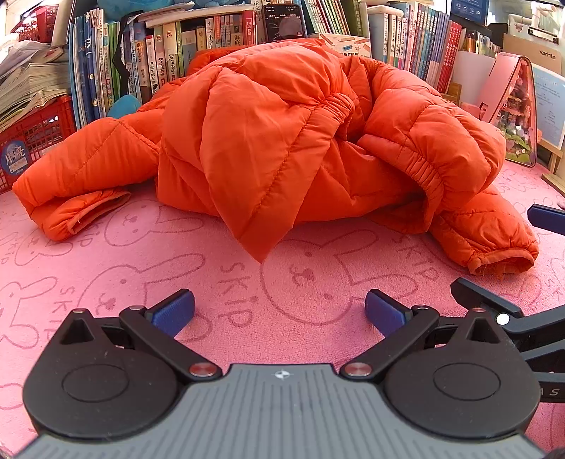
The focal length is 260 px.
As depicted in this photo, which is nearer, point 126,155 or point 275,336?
point 275,336

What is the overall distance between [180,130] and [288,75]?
0.200 ft

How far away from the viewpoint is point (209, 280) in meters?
0.170

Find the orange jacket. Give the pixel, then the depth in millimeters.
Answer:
[282,141], 112 millimeters

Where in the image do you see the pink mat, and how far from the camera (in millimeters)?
(105,282), 164 millimeters

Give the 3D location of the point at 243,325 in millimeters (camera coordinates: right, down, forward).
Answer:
(-22, 55, 143)

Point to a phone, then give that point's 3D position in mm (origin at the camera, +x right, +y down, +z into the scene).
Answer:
[284,23], at (5, -401, 399)

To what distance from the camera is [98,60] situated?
1.015 ft

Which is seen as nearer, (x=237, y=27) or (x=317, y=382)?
(x=317, y=382)

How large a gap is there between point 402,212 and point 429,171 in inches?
2.51

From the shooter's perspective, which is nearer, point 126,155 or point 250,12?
point 126,155

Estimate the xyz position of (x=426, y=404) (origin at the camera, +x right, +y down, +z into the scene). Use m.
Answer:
(0.032, 0.038, 0.042)

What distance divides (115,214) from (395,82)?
0.305 meters

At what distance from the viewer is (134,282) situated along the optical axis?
0.544 feet

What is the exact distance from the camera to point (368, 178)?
179mm

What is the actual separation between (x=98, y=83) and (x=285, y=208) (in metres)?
0.474

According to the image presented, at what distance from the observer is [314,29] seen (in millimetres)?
433

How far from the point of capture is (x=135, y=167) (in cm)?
24.0

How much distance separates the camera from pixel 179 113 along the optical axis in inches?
4.64

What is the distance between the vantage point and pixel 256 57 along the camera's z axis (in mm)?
113
